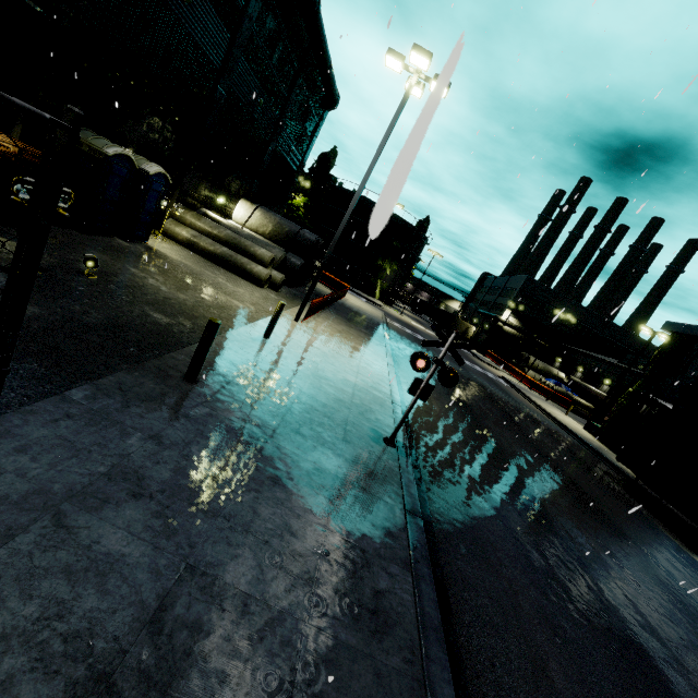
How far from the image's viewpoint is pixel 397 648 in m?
3.49

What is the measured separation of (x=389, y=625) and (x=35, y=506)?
357cm

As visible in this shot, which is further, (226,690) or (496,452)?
(496,452)

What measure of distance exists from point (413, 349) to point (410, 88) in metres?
16.6

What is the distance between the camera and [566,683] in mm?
4488

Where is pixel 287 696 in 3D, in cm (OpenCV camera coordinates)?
(-47, 267, 269)

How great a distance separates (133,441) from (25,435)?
990mm

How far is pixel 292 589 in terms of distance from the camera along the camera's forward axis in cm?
351

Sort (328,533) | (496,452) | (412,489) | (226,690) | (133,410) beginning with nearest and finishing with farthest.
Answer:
(226,690) < (328,533) < (133,410) < (412,489) < (496,452)

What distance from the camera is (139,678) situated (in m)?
2.37

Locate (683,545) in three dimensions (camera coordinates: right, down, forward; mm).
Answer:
(12594, 7417, 13148)

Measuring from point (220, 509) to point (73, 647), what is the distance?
5.47 feet

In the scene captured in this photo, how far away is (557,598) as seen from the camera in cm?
610

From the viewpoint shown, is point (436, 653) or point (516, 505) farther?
point (516, 505)

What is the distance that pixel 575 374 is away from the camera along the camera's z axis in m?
50.3

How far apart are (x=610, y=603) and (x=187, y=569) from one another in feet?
26.4

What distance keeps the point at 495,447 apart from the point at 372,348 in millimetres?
6956

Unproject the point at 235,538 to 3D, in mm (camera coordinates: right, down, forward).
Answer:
(-1214, 2015, 3717)

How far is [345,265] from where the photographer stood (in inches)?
2034

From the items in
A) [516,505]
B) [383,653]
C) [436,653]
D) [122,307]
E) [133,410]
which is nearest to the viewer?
[383,653]

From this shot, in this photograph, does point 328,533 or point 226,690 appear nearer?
point 226,690

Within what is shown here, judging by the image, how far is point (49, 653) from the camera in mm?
2270

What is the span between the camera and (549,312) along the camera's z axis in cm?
5962
